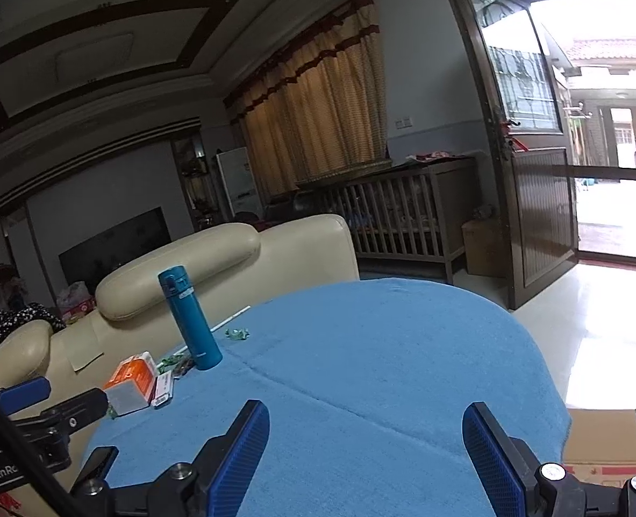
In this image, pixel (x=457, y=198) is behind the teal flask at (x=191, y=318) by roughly 1543 millimetres.
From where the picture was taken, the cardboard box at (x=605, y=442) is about 330 millimetres away.
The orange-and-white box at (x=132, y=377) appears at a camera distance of 558 millimetres.
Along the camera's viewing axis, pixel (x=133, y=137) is 3987 millimetres out.
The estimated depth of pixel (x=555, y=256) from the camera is 1772 millimetres.
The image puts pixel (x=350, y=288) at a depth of 880 millimetres.
